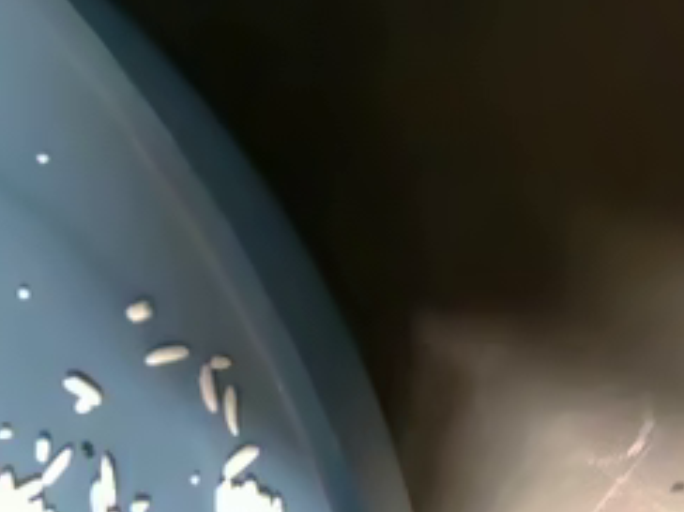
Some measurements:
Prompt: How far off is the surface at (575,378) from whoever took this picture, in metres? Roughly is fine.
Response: 0.13 metres.

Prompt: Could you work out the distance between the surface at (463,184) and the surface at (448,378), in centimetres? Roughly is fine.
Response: 3 centimetres.

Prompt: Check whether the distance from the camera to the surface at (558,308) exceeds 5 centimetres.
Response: Yes.

